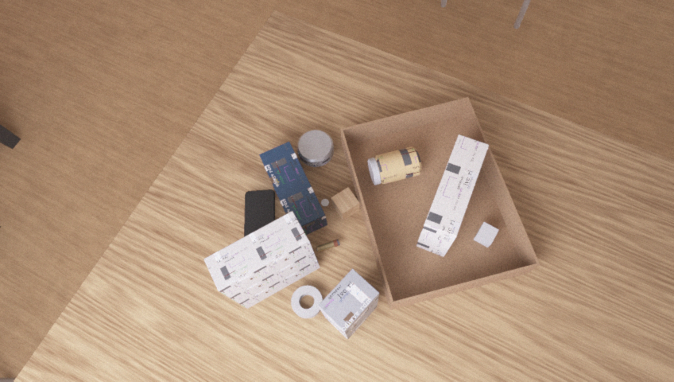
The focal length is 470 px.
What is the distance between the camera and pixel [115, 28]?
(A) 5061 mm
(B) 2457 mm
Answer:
(B) 2457 mm
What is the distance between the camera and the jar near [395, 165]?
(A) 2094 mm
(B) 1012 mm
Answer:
(B) 1012 mm
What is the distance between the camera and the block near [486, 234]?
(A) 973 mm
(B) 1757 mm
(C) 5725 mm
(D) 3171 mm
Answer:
(A) 973 mm
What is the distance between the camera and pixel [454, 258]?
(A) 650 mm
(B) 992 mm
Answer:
(B) 992 mm
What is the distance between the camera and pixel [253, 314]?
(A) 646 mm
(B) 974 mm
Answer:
(B) 974 mm
